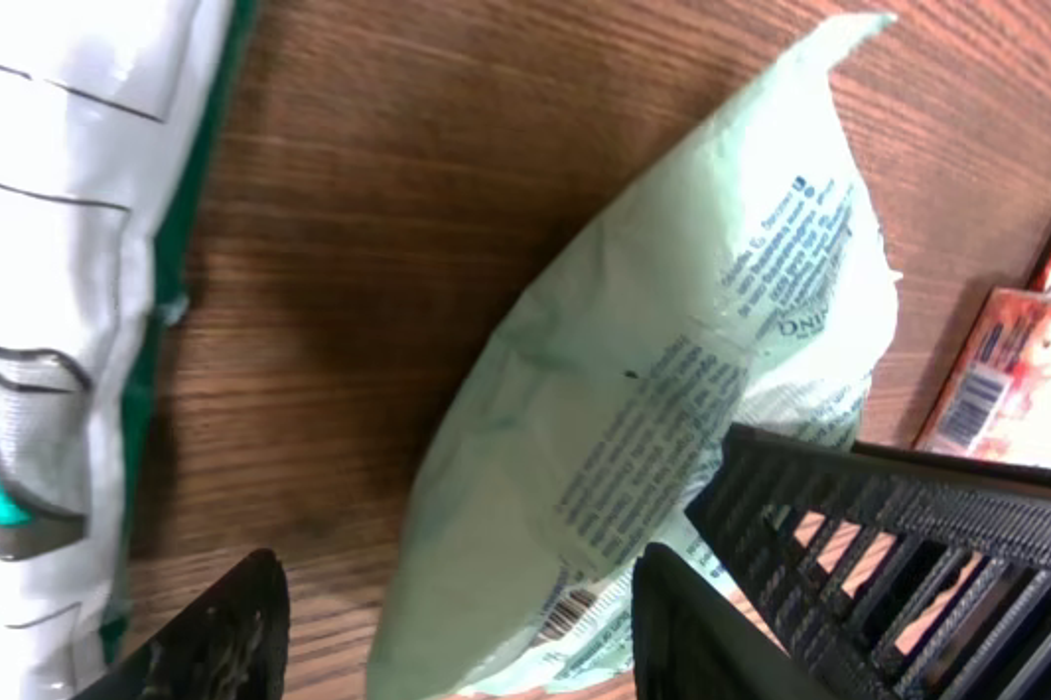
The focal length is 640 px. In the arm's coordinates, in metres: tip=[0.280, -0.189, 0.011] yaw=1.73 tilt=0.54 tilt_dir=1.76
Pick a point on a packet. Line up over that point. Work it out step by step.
Packet: at (704, 316)
Where the gripper would land: (454, 579)
Error right in the picture: about 0.038 m
Error up in the picture: about 0.036 m
Picture right, in the arm's axes = (cos(yaw), sin(yaw)) = (cos(1.73), sin(1.73)) = (-0.159, 0.987)
Picture up, in the arm's axes = (-sin(yaw), cos(yaw)) = (-0.987, -0.159)
Move = error right * picture right + error up * picture up = 0.038 * (-0.159, 0.987) + 0.036 * (-0.987, -0.159) = (-0.042, 0.032) m
Target = tip + move = (0.280, -0.189) + (-0.042, 0.032) = (0.238, -0.157) m
Distance to move = sqrt((-0.042)^2 + 0.032^2) = 0.053 m
Lined up before moving (within 0.02 m)? 0.053 >= 0.02, so no
